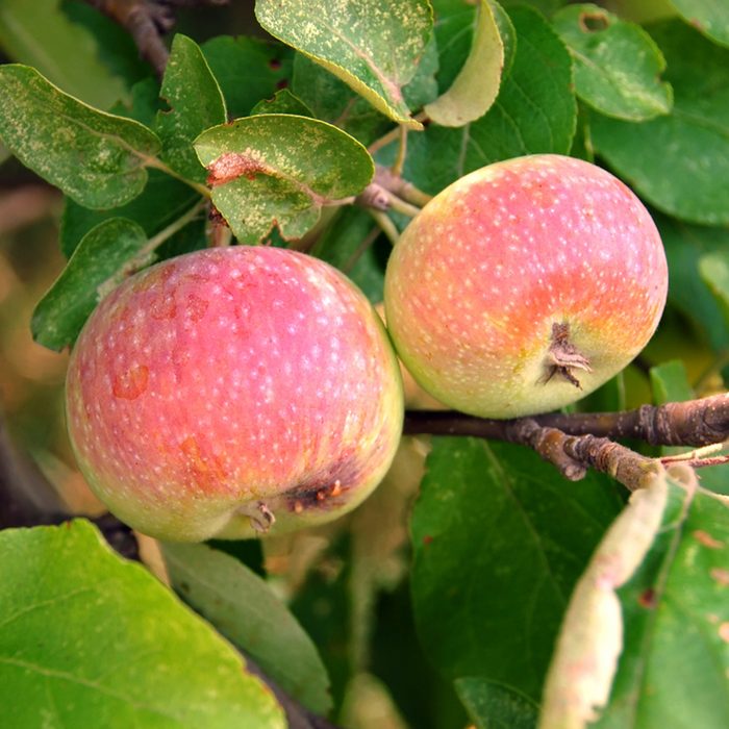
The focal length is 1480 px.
Q1. More than 1.3 inches wide: is that true of the apple @ (232, 396)? Answer in JSON.
A1. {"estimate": true}

Q2. Hey, which is nearer the camera, the apple @ (232, 396) or the green leaf @ (499, 557)? Answer in JSON.
A2. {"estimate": "apple"}

Q3. Let me know the depth of the brown blemish on apple @ (318, 494). (in inches) Answer in JSON.
A3. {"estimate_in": 11.6}

Q4. would the green leaf @ (499, 557) be more than 2.8 inches across
Answer in JSON.
A4. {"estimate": false}

Q5. Before I go further, how long is the apple calyx @ (564, 356)? (in inches) Answer in JSON.
A5. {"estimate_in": 0.6}

Q6. Could you estimate how far the dark spot on leaf @ (234, 168) is from the camera? (in inches) Answer in JSON.
A6. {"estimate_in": 11.4}

